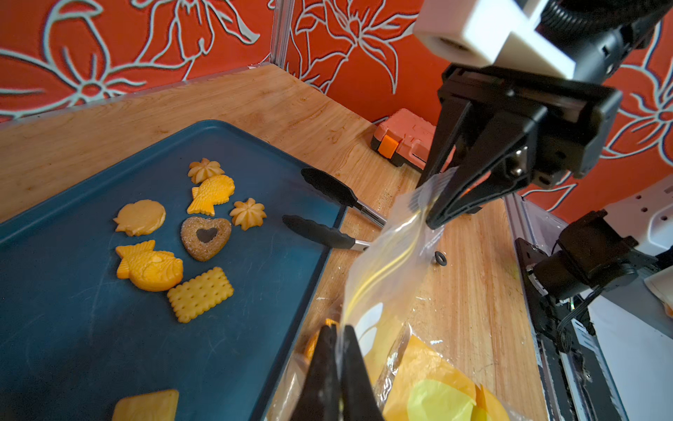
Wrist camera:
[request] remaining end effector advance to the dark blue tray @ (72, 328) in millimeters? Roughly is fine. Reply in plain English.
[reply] 60 millimeters.
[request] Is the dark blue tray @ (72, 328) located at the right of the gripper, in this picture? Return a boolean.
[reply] false
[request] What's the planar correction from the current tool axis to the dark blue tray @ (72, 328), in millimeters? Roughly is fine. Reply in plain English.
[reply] Go 208 millimeters to the left and 75 millimeters down.
